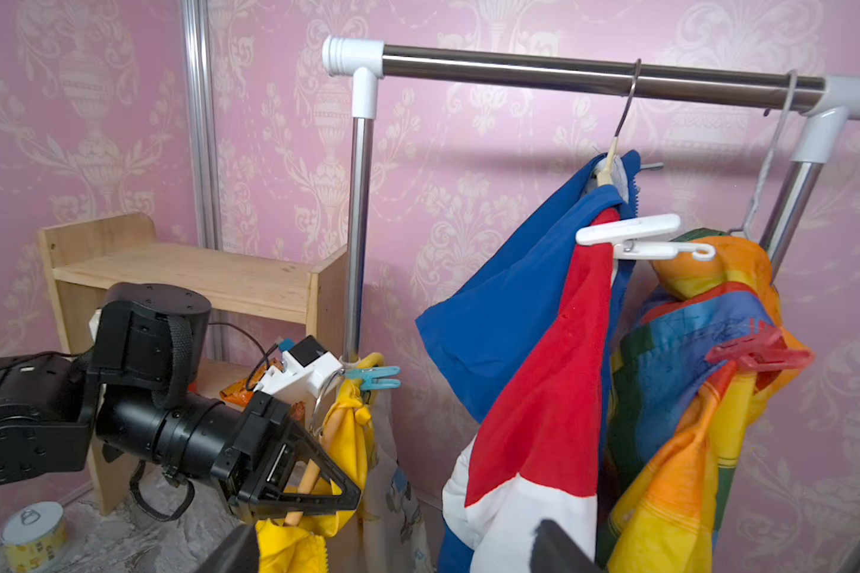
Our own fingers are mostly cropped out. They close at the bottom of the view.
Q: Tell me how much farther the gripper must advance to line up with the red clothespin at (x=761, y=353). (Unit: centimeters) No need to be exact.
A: 15 centimeters.
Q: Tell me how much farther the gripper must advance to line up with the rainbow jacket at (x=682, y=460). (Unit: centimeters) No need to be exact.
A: 11 centimeters.
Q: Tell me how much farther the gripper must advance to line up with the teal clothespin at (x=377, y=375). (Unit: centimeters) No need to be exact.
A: 28 centimeters.
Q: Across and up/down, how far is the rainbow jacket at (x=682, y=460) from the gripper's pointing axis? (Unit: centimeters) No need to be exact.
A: Right: 17 centimeters and down: 9 centimeters.
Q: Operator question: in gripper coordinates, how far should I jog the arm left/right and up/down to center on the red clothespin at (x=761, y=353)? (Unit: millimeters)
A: Right: 230 millimeters and down: 43 millimeters.
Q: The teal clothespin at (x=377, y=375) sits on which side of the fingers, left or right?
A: Left.
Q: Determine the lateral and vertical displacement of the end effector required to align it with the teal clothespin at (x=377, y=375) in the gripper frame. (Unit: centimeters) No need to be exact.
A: Left: 2 centimeters and down: 14 centimeters.
